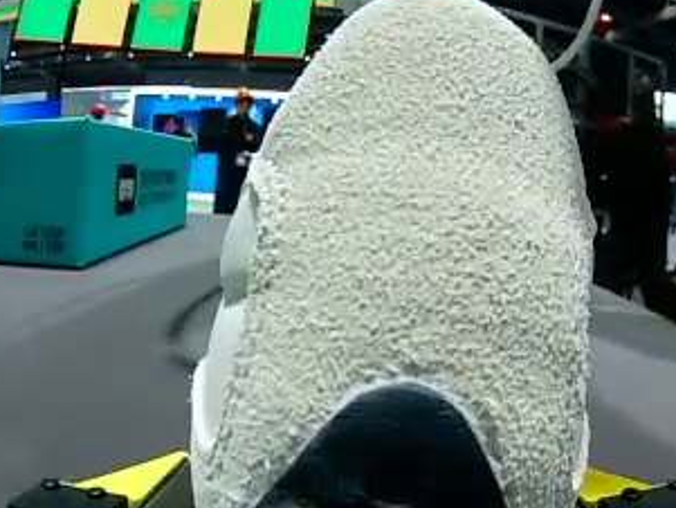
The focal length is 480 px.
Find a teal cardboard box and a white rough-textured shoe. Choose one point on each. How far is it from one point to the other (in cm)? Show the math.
Teal cardboard box: pixel (68, 192), depth ≈ 35.9 cm
White rough-textured shoe: pixel (407, 243), depth ≈ 7.2 cm
Difference in the image plane ≈ 30.4 cm
Depth difference = 35.9 - 7.2 = 28.7 cm
Total distance = √(difference in the image plane² + depth difference²) = √(30.4² + 28.7²) = 41.8 cm
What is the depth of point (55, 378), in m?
0.184
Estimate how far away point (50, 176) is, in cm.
35.1
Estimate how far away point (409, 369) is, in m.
0.068
